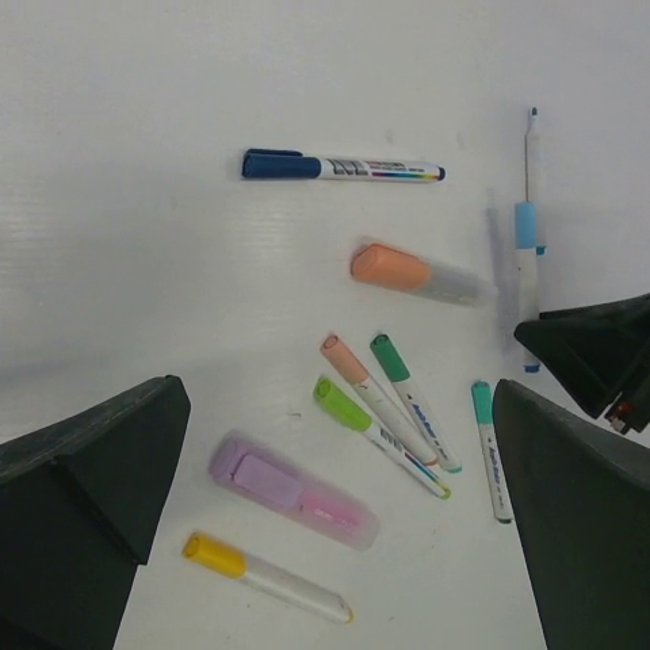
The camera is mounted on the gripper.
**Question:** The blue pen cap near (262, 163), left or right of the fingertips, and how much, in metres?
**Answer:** left 0.040

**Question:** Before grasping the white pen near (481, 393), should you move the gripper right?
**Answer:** Yes

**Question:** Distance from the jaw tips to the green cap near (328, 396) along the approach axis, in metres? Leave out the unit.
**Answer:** 0.071

